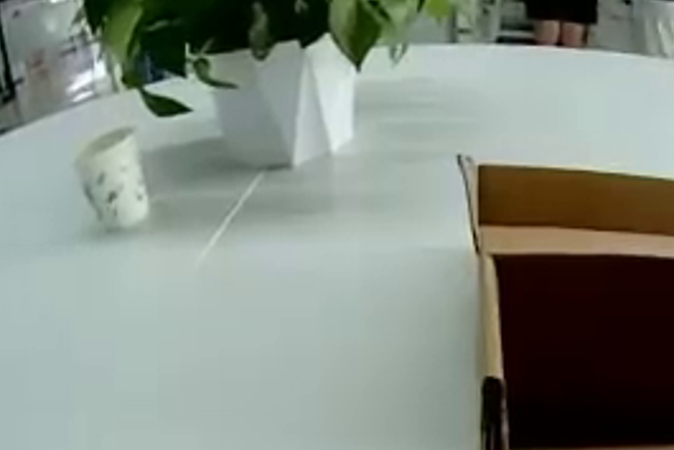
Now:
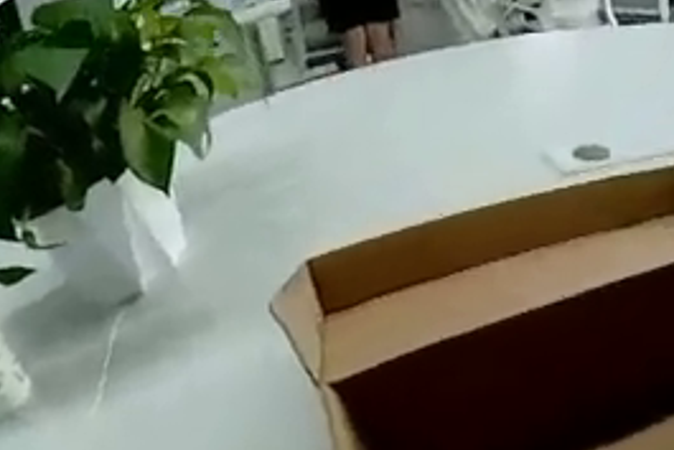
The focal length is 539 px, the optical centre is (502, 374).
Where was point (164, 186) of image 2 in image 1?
[355, 65]
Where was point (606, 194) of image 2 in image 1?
out of view
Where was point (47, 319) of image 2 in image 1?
[184, 164]
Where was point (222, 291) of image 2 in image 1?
[374, 186]
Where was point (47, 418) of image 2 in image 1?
[157, 242]
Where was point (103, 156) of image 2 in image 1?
[303, 17]
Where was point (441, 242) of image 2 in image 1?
[614, 202]
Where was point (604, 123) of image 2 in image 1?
out of view
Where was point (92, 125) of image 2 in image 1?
out of view
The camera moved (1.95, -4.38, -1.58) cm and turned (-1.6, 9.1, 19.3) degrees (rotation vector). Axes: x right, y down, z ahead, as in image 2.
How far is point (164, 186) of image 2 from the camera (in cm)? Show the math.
In image 1: (355, 65)
Lens distortion: too large to triangulate
Estimated depth: about 31.1 cm
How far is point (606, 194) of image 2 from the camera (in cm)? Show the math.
In image 1: out of view, so can't triangulate
Estimated depth: about 38.3 cm
